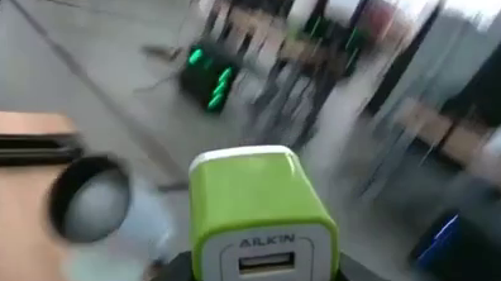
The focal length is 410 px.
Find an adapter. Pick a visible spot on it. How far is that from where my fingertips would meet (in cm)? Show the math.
Where the fingertips would meet: at (267, 271), depth: about 10.9 cm
Adapter: at (263, 233), depth: about 8.7 cm
Ahead = object depth - fingertip depth = 8.7 - 10.9 = -2.2 cm
Right of the fingertips: about -0.3 cm
Down from the fingertips: about -1.2 cm
Total distance = sqrt(ahead^2 + right^2 + down^2) = sqrt((-2.2)^2 + (-0.3)^2 + (-1.2)^2) = 2.5 cm
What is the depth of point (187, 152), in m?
2.870
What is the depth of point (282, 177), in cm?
10.2
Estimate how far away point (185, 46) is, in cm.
483.1
